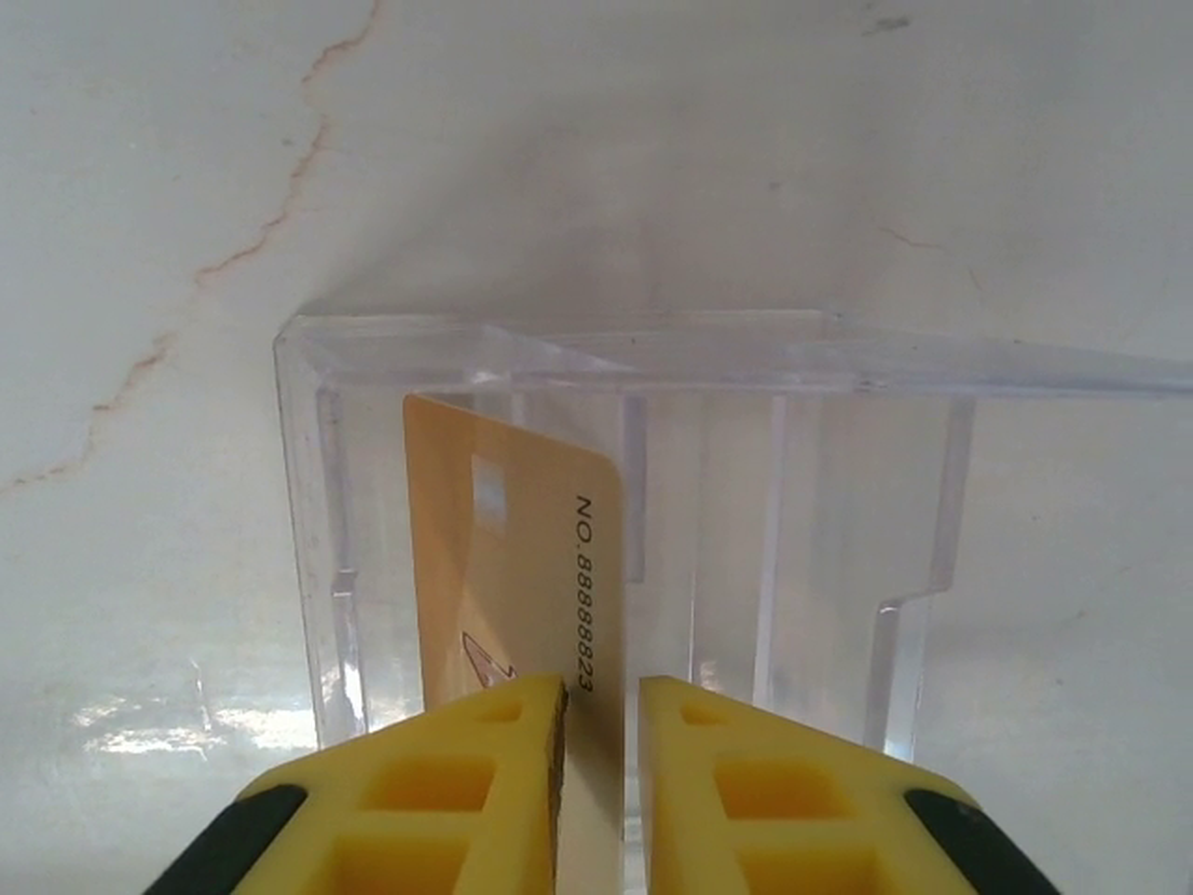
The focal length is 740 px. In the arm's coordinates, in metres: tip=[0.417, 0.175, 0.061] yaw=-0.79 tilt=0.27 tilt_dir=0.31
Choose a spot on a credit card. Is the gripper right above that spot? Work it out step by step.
Credit card: at (513, 558)
Going straight down, the gripper lands at: (603, 709)
Offset right in the image ≈ -0.011 m
Offset up in the image ≈ 0.018 m
Image right, in the arm's axes = (cos(yaw), sin(yaw)) = (cos(-0.79), sin(-0.79)) = (0.704, -0.710)
Image up, in the arm's axes = (-sin(yaw), cos(yaw)) = (0.710, 0.704)
Move = offset right × image right + offset up × image up = -0.011 × (0.704, -0.710) + 0.018 × (0.710, 0.704) = (0.005, 0.020) m
Goal = tip + move = (0.417, 0.175) + (0.005, 0.020) = (0.422, 0.195) m
Length of the move = √(0.005² + 0.020²) = 0.021 m
Lined up (within 0.02 m)? 0.021 ≥ 0.02, so no
